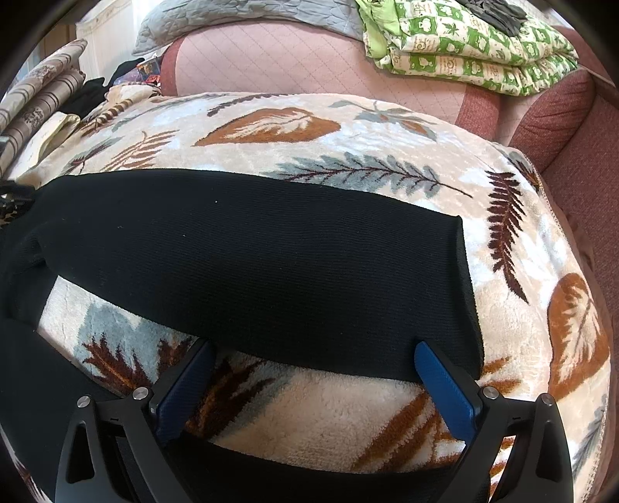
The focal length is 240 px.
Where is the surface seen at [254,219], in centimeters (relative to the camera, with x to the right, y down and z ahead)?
(-3.3, -3.1, 13.3)

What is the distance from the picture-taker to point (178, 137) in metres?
0.22

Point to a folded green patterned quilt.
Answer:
[476, 50]

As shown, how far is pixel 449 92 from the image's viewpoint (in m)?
0.28

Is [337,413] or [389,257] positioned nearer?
[337,413]

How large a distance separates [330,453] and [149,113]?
523 mm

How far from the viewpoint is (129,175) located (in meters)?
0.15

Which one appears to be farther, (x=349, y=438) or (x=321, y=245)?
(x=321, y=245)

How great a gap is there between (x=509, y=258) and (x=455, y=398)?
158mm

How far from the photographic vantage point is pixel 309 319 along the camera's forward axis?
4.23 inches

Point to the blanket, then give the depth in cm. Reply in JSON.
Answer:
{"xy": [348, 131], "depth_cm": 23.2}

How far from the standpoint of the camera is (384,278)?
0.394 feet

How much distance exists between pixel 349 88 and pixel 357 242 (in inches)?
15.20

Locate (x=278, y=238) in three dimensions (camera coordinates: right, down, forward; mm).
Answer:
(-18, -19, 127)

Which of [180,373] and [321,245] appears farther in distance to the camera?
[321,245]

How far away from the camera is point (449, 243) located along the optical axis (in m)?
0.14

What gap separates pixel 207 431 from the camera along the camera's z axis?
8.1cm

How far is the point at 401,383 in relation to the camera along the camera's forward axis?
0.314 feet

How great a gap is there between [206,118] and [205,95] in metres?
0.17
